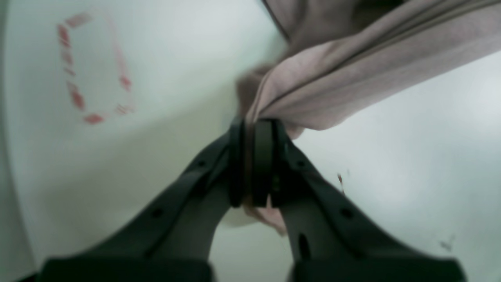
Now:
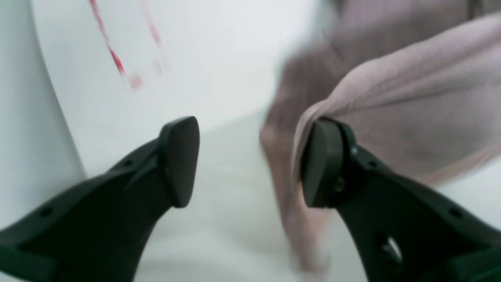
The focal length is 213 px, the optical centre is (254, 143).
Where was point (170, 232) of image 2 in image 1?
hidden
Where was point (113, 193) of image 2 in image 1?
on the gripper
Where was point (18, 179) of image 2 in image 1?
out of view
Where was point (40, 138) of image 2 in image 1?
out of view
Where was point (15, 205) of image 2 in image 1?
out of view
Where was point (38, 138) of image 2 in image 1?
out of view
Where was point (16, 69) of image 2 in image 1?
out of view
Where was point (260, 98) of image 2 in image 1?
hidden
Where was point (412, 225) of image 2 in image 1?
on the gripper
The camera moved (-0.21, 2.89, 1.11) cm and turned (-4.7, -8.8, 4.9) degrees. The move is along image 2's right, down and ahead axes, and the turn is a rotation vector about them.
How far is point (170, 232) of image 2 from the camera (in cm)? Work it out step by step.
Match in image 1: hidden, so can't triangulate
Depth by eye ≈ 31.4 cm
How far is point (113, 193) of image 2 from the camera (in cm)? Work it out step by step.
Match in image 1: it moves with the camera, so can't triangulate
Depth by eye ≈ 6.5 cm
